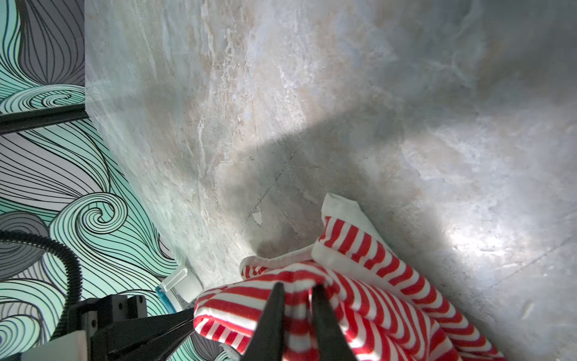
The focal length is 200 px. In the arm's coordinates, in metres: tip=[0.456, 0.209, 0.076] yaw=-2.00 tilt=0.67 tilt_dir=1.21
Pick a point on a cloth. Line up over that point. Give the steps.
Cloth: at (399, 321)
Where the gripper would land: (354, 215)
Offset right in the picture ≈ 0.043 m
Offset up in the picture ≈ -0.018 m
Picture right, in the arm's axes = (cos(yaw), sin(yaw)) = (cos(-2.00), sin(-2.00)) = (-0.416, -0.909)
Picture up, in the arm's axes = (-sin(yaw), cos(yaw)) = (0.909, -0.416)
Move = offset right × picture right + offset up × picture up = 0.043 × (-0.416, -0.909) + (-0.018) × (0.909, -0.416) = (-0.034, -0.032) m
New position = tip + move = (0.456, 0.209) + (-0.034, -0.032) = (0.422, 0.177) m
Distance to move = √((-0.034)² + (-0.032)²) = 0.047 m
Lined up before the move (within 0.02 m)? 0.047 ≥ 0.02, so no
